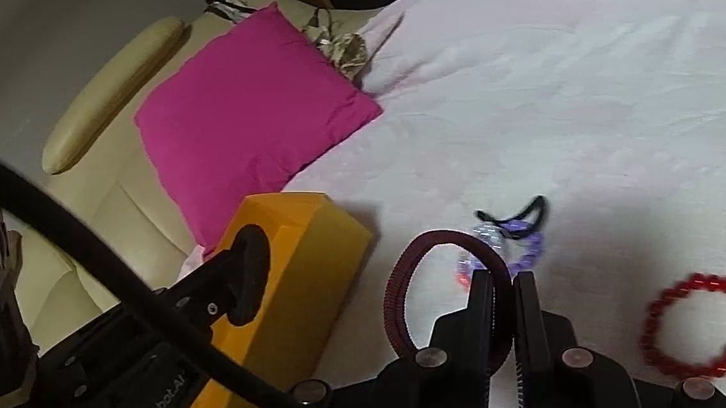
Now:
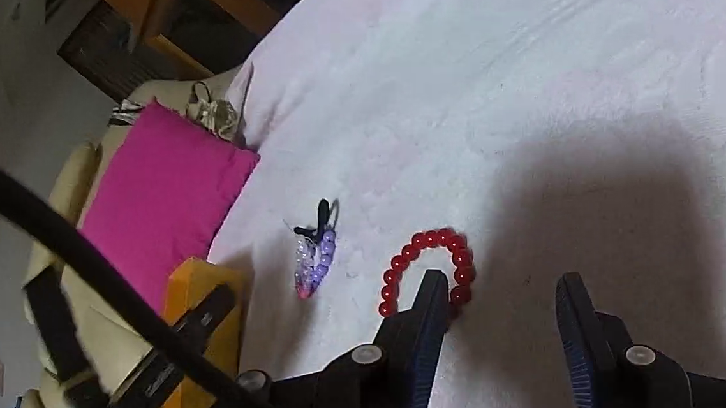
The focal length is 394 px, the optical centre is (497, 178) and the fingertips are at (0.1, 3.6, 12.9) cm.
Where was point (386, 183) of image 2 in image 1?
[635, 207]
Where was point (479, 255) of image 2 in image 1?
out of view
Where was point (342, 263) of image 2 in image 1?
[562, 273]
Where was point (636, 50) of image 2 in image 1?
out of view
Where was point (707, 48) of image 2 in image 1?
out of view
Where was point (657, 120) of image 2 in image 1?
out of view
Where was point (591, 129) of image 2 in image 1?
out of view
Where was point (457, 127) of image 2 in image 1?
out of view
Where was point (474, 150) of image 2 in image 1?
out of view
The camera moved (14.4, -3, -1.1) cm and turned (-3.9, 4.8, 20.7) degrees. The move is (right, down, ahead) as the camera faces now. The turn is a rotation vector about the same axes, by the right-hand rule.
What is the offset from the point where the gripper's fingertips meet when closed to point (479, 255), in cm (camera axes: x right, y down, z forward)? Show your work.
Match in image 1: out of view, so can't triangulate
Depth ≈ 18.5 cm
Right of the camera = (x − centre x) × depth ÷ focal length = (479 − 497) × 18.5 ÷ 394 = -0.8 cm
Down from the camera = (y − centre y) × depth ÷ focal length = (255 − 178) × 18.5 ÷ 394 = 3.6 cm
From the fingertips = (right, down, depth) − fingertips = (-0.8, 3.6, 18.5) − (0.1, 3.6, 12.9) = (-0.9, 0.0, 5.6) cm
Would the fingertips close on that exact spot? no
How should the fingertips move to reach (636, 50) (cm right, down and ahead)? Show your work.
Match in image 1: out of view, so can't triangulate
Depth ≈ 18.6 cm
Right of the camera ≈ 7.2 cm
Down from the camera ≈ -6.6 cm
From the fingertips = (right, down, depth) − fingertips = (7.2, -6.6, 18.6) − (0.1, 3.6, 12.9) = (7.1, -10.2, 5.7) cm
Would the fingertips close on that exact spot? no
